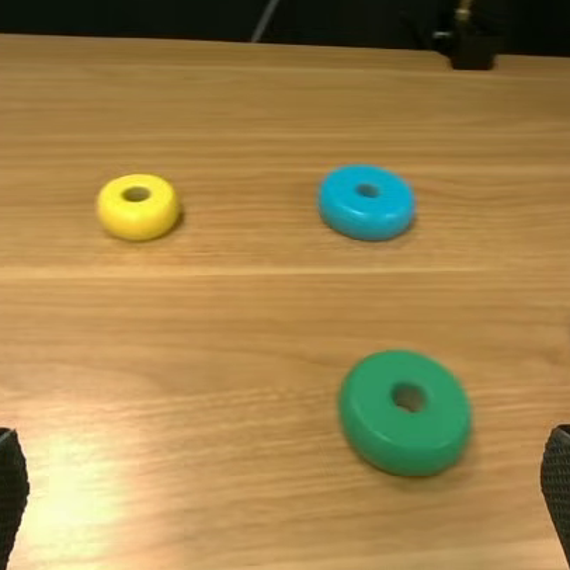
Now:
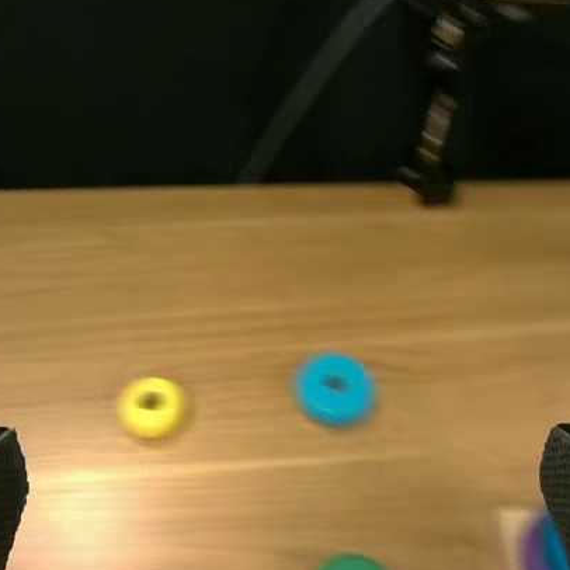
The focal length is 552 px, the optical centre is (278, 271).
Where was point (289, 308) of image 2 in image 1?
[308, 137]
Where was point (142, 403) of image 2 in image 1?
[125, 197]
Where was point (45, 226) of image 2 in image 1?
[23, 61]
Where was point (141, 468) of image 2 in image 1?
[122, 268]
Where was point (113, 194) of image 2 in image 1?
[103, 39]
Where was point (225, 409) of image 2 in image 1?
[230, 219]
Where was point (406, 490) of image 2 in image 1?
[461, 303]
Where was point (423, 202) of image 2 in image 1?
[460, 67]
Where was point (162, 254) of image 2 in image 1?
[158, 87]
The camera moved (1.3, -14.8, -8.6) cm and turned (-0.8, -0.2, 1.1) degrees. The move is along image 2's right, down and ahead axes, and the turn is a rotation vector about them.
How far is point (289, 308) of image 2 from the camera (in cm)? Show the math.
Same point in image 1: (308, 137)
Lens distortion: small
Without the rotation = (308, 137) rotated by (0.8, 0.2, -1.1) degrees = (307, 128)
Shift in y = 128 − 308 = -180 px
Pixels from centre = 128 − 271 = -143 px
Depth = (focal length × move down − pixels from centre × move ahead) / shift = (552 × (-14.8) − (-143) × (-8.6)) / (-180) = (-8169.6 − 1229.8) / (-180) = -9399.4 / (-180) = 52.2 cm
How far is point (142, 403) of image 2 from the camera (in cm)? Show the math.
Same point in image 1: (125, 197)
Lens distortion: small
Without the rotation = (125, 197) rotated by (0.8, 0.2, -1.1) degrees = (125, 192)
Shift in y = 192 − 403 = -211 px
Pixels from centre = 192 − 271 = -79 px
Depth = (focal length × move down − pixels from centre × move ahead) / shift = (552 × (-14.8) − (-79) × (-8.6)) / (-211) = (-8169.6 − 679.4) / (-211) = -8849 / (-211) = 41.9 cm
